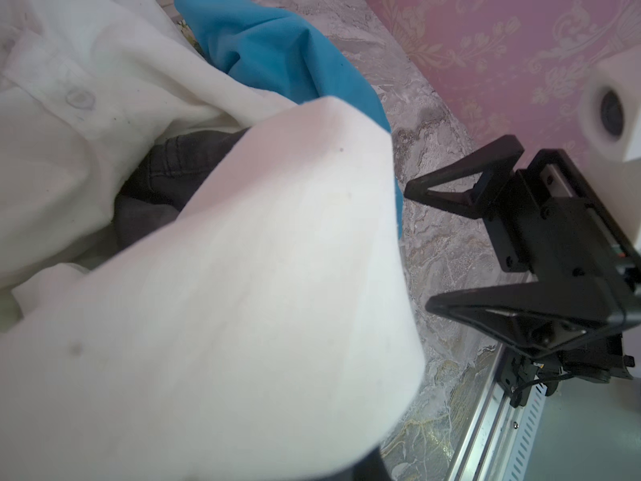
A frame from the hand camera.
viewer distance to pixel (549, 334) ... 146 mm
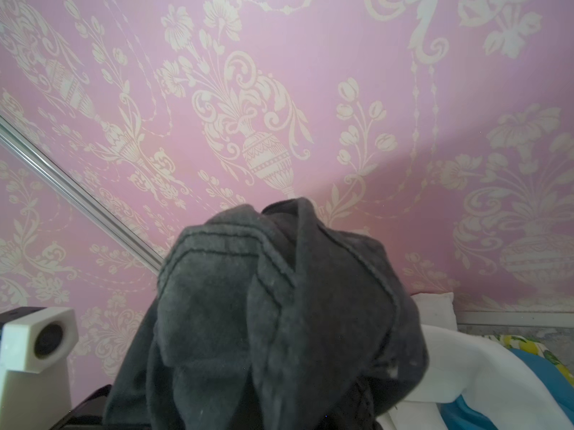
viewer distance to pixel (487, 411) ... 226 mm
